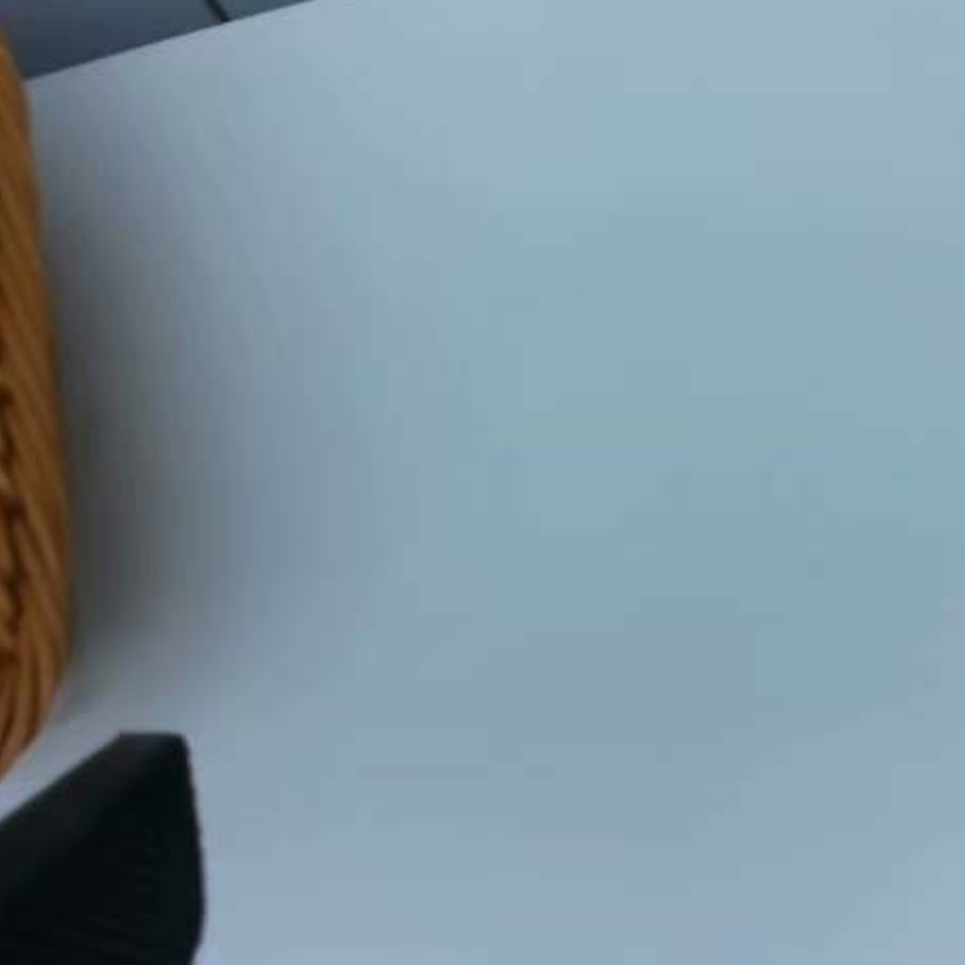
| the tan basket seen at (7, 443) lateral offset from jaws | Left: 134 mm |
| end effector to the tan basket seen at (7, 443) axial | 168 mm |
